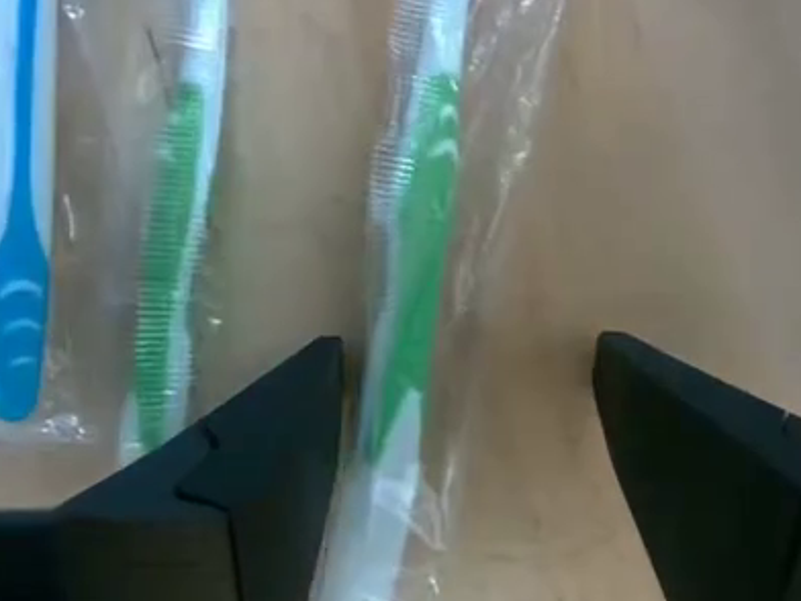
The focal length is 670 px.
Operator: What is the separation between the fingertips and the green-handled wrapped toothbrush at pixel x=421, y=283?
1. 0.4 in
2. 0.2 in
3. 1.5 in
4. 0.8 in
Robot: 4
